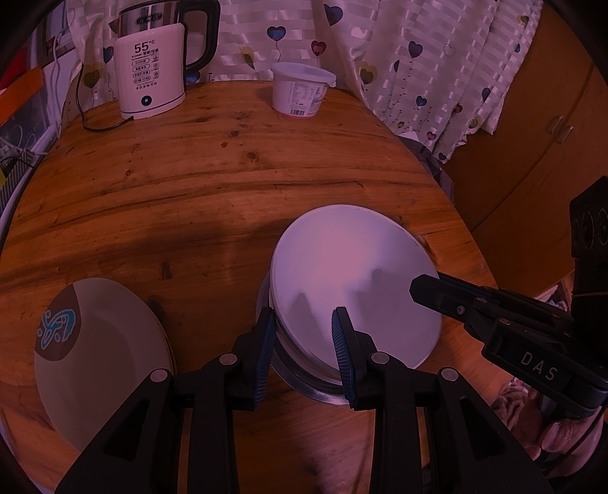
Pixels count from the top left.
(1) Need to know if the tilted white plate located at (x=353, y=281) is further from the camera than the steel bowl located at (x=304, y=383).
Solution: yes
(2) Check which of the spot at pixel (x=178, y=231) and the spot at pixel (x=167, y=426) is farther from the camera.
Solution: spot at pixel (x=178, y=231)
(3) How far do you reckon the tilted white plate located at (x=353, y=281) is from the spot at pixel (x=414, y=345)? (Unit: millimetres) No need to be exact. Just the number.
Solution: 67
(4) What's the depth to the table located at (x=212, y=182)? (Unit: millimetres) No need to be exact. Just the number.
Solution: 253
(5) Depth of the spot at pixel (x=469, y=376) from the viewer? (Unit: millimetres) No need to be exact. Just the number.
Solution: 196
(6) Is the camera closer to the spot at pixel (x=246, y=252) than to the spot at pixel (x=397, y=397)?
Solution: no
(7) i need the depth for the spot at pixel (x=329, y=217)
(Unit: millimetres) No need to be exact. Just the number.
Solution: 153
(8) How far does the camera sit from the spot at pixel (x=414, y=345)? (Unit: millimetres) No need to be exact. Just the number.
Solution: 132
